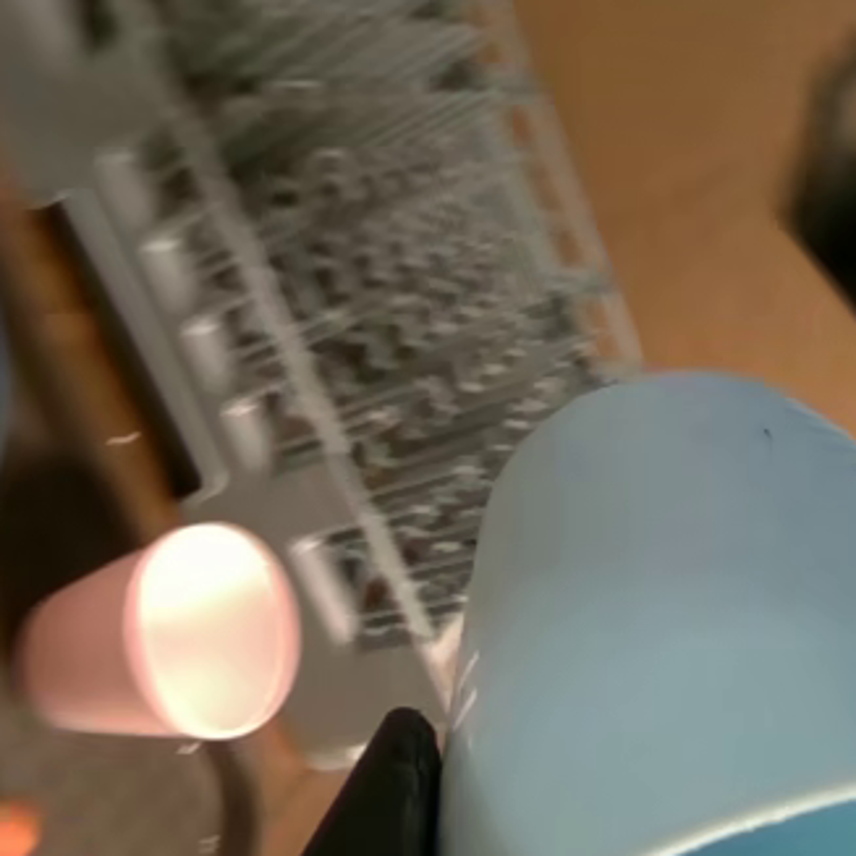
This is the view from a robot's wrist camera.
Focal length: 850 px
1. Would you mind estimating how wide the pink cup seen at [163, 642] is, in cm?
6.5
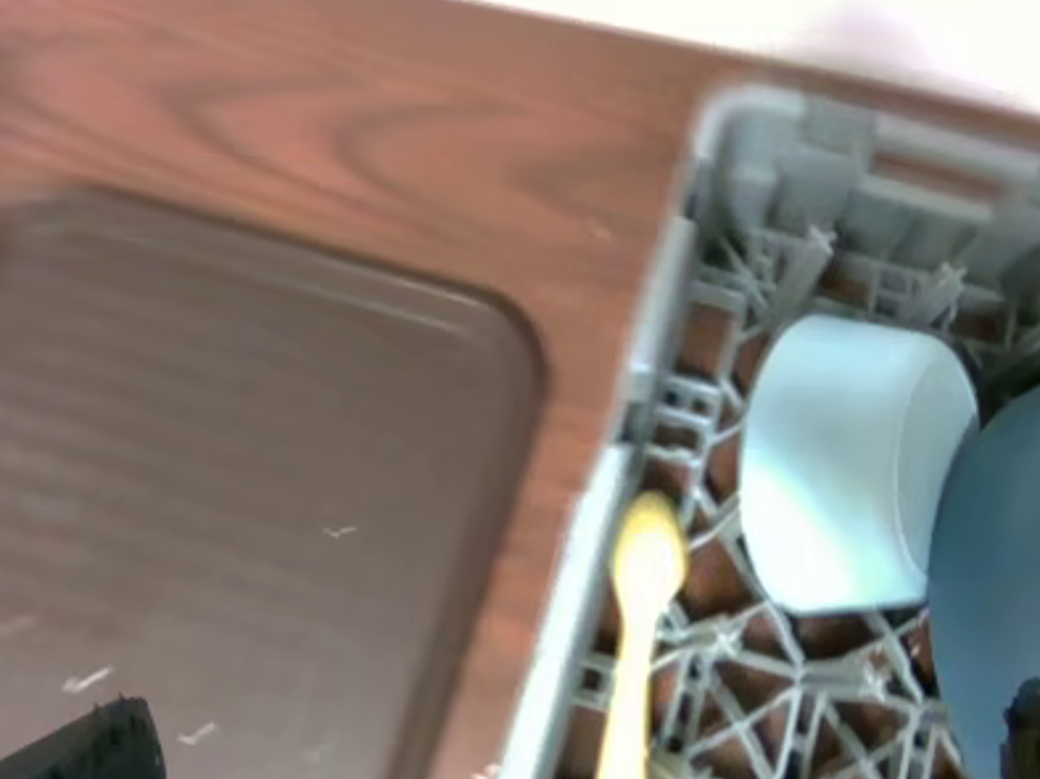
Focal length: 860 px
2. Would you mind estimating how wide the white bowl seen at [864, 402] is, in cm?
7.4
